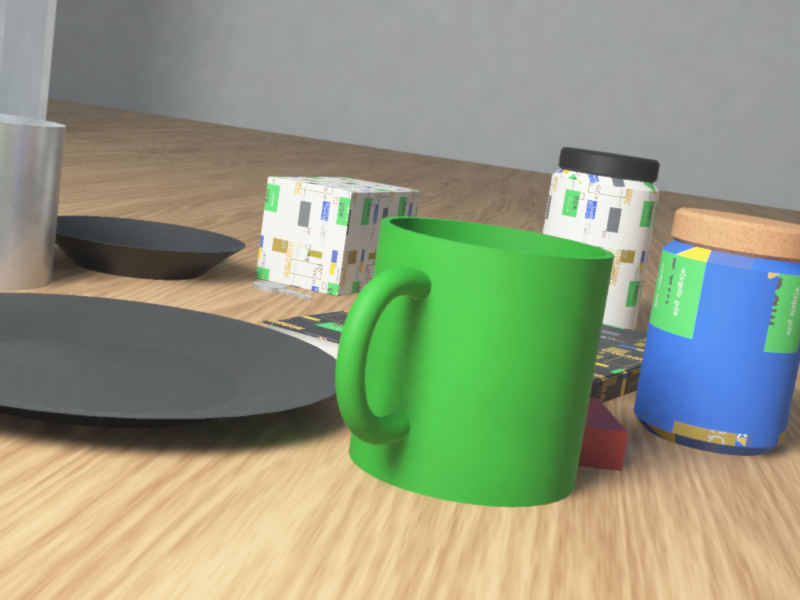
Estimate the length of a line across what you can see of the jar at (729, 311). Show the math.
Actual size ≈ 10.7 cm
Opposite edges: (704, 450), (747, 215)
Size in pixels = √((747 - 704)² + (450 - 215)²) = 239 px
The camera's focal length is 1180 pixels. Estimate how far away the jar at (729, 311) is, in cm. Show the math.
Depth = focal length · actual size / size in pixels = 1180 · 10.7 / 239 = 52.8 cm
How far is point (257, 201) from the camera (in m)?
1.377
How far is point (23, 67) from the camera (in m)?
2.015
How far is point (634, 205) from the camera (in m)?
0.771
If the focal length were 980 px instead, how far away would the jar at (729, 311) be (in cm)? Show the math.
Depth = focal length · actual size / size in pixels = 980 · 10.7 / 239 = 43.9 cm
